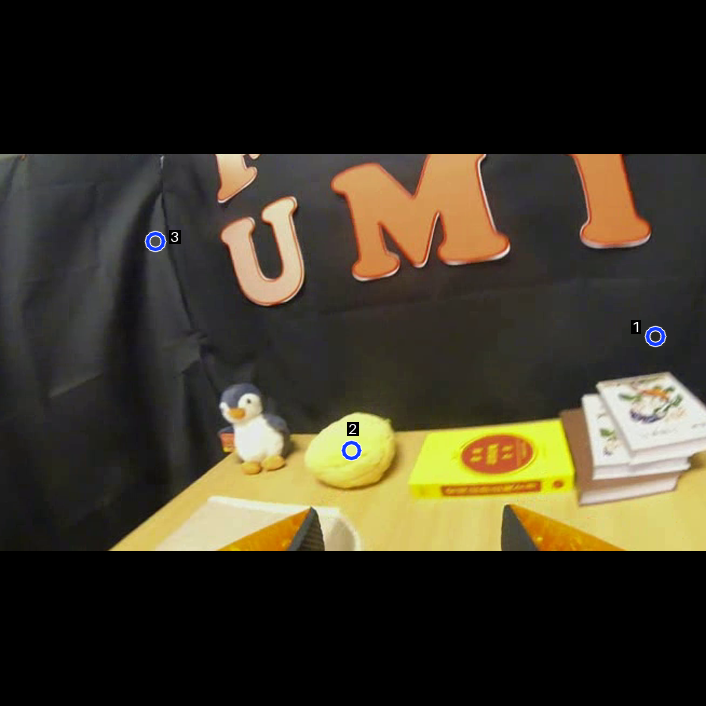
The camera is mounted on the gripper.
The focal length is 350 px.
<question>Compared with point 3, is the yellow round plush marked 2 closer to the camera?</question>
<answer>yes</answer>
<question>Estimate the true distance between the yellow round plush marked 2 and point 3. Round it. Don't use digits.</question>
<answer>one hundred ten centimetres</answer>
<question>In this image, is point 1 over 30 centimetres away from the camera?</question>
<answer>yes</answer>
